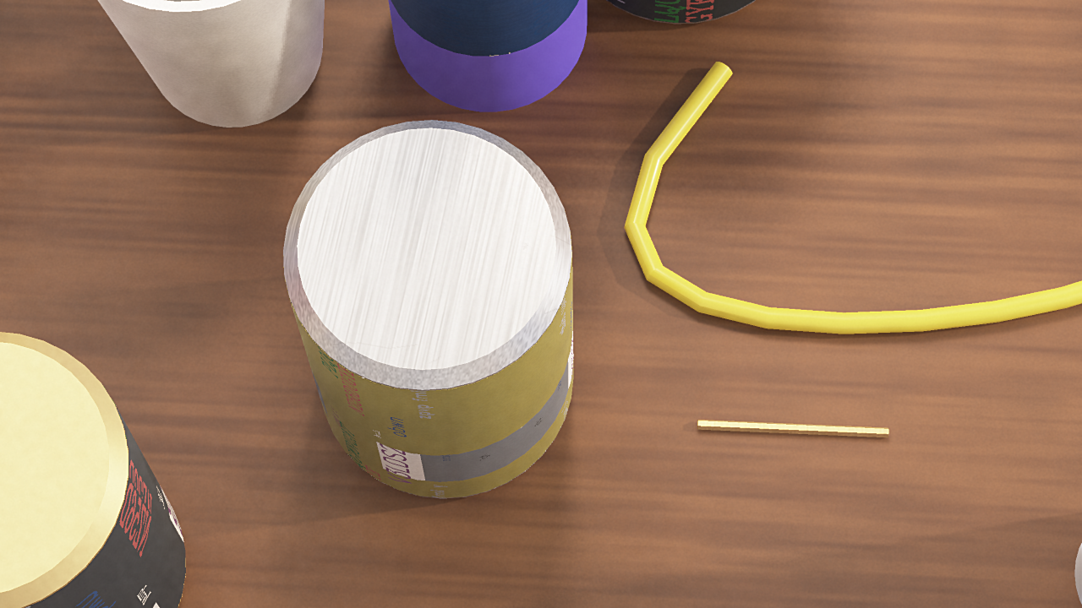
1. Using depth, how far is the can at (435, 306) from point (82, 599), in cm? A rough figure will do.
12 cm.
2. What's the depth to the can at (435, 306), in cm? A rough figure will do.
67 cm.
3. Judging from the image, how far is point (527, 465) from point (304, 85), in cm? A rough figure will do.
14 cm.
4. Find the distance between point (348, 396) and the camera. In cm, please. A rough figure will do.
69 cm.
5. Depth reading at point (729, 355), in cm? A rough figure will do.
78 cm.
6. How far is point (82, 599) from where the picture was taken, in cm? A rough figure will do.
66 cm.
